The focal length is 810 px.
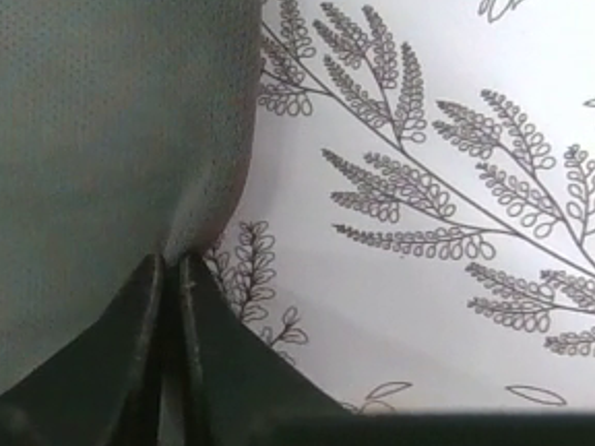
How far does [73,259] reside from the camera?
0.494 feet

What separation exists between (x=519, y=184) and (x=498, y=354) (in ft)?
0.105

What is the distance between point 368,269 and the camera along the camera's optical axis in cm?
15.4

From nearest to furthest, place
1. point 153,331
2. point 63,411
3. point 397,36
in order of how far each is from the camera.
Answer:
point 63,411 → point 153,331 → point 397,36

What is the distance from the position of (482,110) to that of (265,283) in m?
0.050

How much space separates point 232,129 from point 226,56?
0.013 metres

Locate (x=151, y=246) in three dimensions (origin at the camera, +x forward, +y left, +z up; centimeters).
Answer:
(15.1, 2.7, -0.4)

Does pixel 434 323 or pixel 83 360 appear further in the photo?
pixel 434 323

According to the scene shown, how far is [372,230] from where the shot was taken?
0.152m

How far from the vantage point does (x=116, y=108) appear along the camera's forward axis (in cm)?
14.3

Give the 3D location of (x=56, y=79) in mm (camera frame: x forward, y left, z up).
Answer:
(141, 43, 26)

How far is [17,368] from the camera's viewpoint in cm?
15.3

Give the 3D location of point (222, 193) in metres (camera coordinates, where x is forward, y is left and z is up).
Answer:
(0.147, 0.014, 0.005)

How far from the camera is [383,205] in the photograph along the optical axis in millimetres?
151

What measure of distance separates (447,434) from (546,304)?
0.128 m

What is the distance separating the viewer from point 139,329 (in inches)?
4.15

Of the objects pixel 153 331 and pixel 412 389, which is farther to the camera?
pixel 412 389

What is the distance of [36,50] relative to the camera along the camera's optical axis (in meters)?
0.140

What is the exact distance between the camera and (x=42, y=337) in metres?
0.153

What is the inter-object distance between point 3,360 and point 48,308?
1.4 cm

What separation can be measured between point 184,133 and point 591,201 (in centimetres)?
7.3

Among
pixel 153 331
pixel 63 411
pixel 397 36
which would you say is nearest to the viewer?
pixel 63 411

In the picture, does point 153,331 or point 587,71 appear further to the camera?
point 587,71
